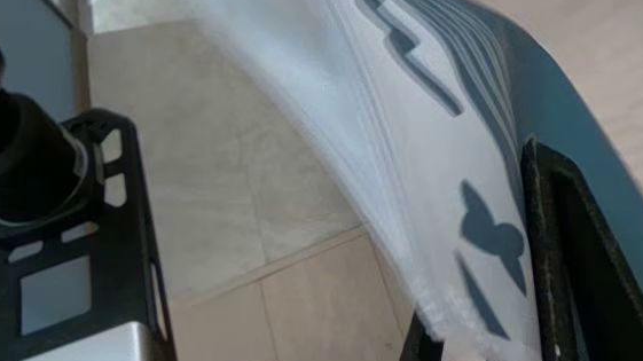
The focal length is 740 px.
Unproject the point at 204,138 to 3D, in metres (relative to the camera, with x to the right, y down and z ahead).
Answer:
(-0.224, -0.085, 1.536)

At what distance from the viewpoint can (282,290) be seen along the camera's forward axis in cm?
127.3

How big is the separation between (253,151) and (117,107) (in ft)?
1.278

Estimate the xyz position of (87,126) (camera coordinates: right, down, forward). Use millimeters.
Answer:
(-198, -47, 686)

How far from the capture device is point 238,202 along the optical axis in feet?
4.634

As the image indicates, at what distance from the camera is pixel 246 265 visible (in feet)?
4.357

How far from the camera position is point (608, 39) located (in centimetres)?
36.1

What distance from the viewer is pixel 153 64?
1719 mm

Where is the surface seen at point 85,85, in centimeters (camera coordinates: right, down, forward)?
(-50.5, -21.0, 173.5)

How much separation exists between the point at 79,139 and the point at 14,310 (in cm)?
15.0

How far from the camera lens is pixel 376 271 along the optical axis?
1221 mm

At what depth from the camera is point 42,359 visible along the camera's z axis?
1.878 feet

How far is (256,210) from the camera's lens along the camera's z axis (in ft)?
4.547

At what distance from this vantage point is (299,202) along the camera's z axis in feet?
4.454
